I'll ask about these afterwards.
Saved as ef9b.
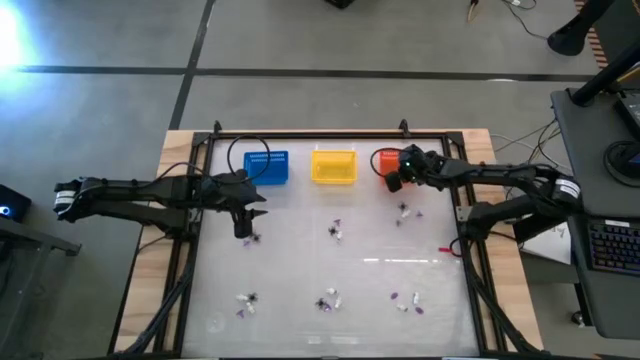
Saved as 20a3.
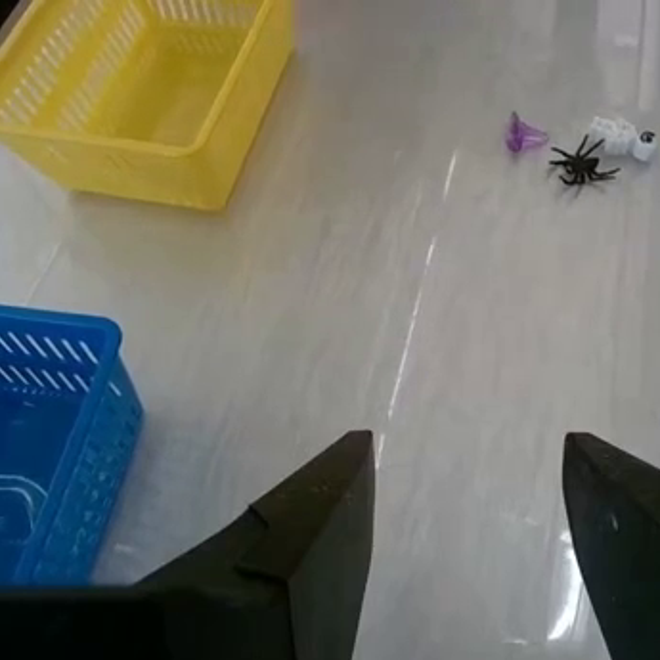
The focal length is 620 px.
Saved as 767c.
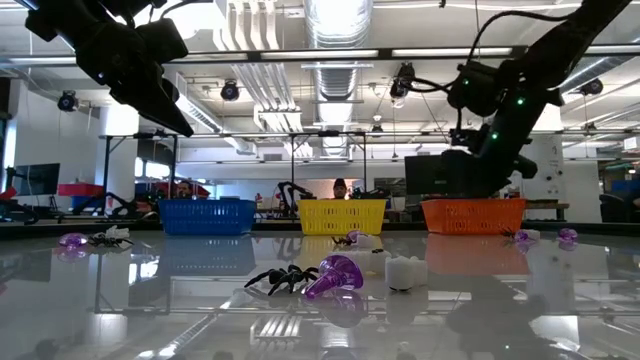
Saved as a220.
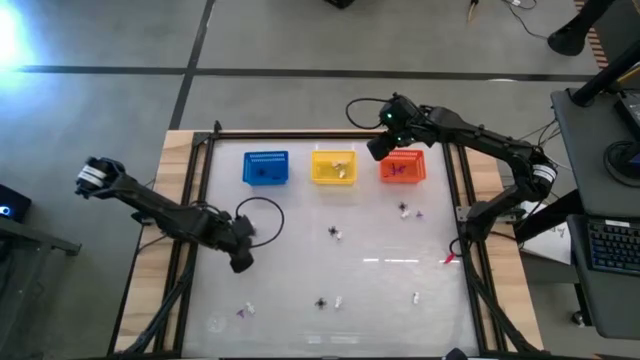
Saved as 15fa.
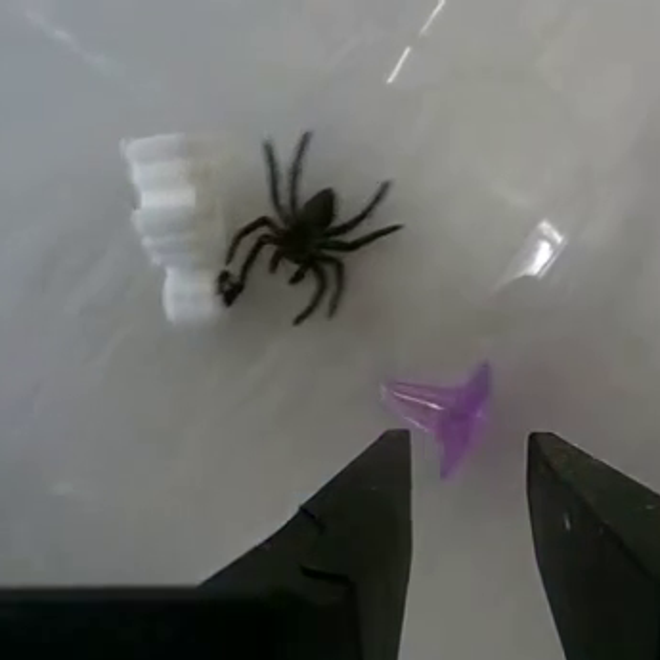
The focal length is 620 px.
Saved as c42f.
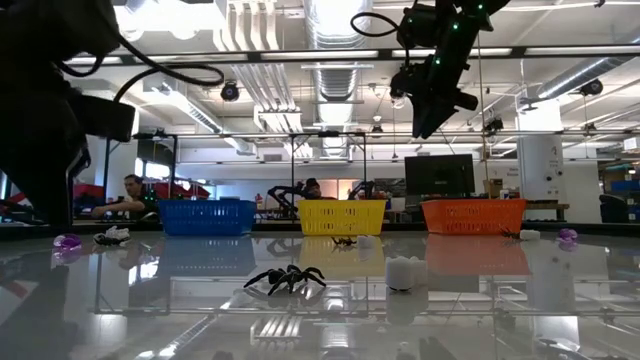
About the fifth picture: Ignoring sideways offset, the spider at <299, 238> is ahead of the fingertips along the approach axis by 2.4 cm.
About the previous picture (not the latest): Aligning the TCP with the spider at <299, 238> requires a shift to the left.
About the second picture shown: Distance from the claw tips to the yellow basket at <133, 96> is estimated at 32.6 cm.
